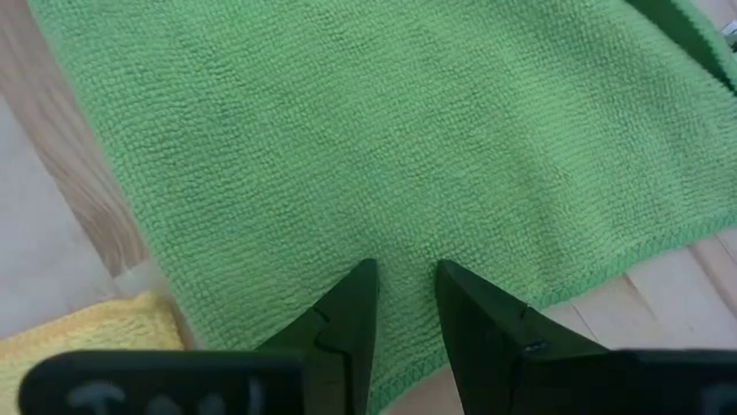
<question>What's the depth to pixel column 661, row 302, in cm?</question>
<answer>around 12.2 centimeters</answer>
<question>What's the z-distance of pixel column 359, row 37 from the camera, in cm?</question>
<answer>around 11.9 centimeters</answer>
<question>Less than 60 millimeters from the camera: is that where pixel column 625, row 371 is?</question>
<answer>yes</answer>
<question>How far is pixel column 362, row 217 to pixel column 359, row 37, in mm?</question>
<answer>around 58 millimeters</answer>
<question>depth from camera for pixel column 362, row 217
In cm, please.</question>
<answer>around 11.1 centimeters</answer>
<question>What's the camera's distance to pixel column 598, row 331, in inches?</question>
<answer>around 4.7 inches</answer>
